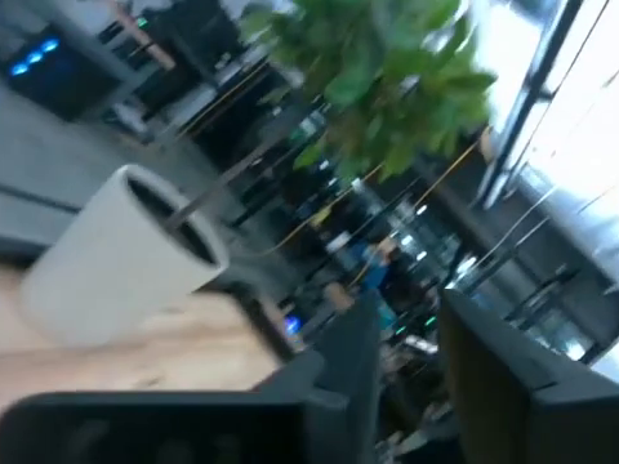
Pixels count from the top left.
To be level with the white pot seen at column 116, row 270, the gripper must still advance 23 centimetres.
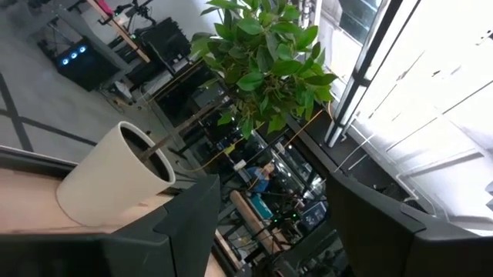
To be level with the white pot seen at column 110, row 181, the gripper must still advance 23 centimetres.
